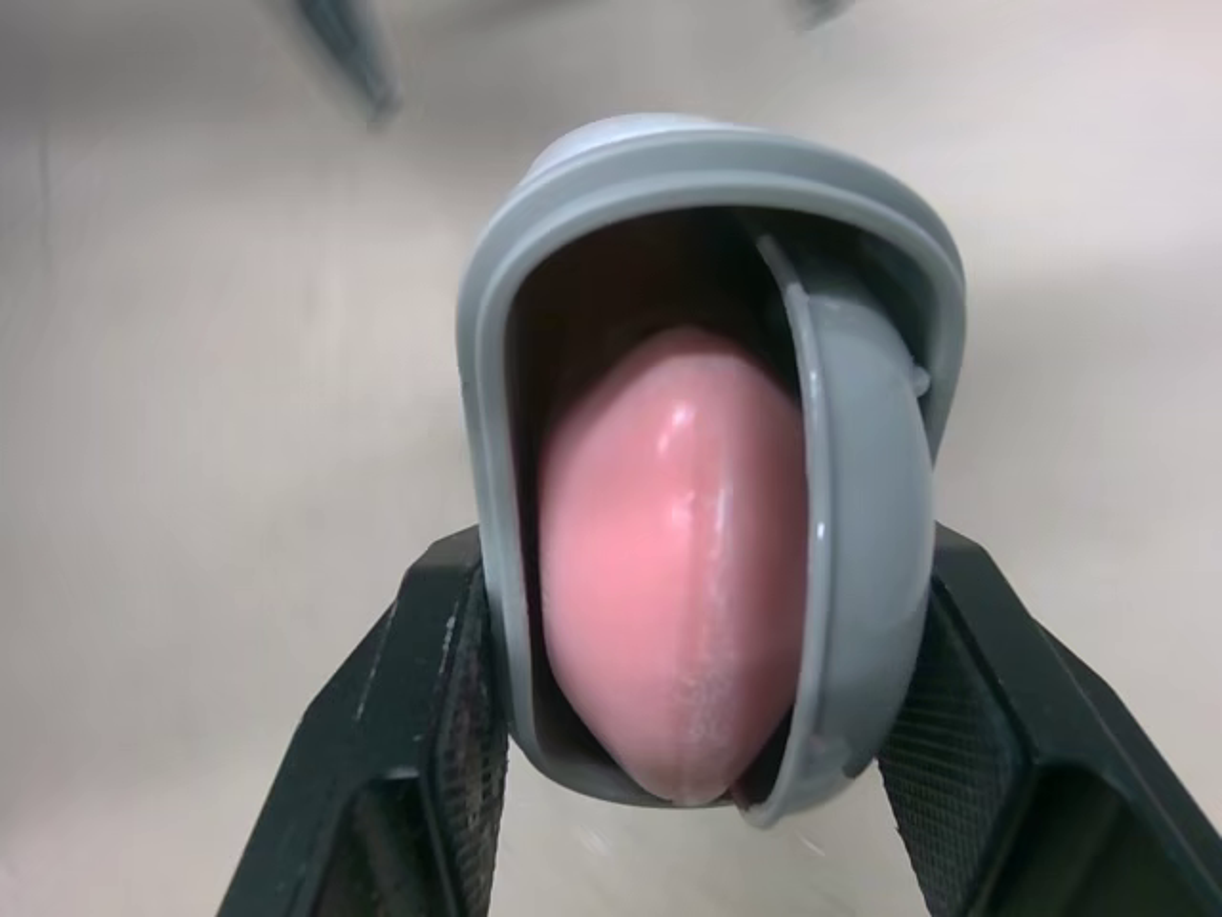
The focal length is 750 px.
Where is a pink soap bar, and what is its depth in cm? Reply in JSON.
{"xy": [673, 476], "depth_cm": 5.8}
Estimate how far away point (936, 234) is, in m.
0.061
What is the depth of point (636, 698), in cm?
6.0
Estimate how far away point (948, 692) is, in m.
0.063
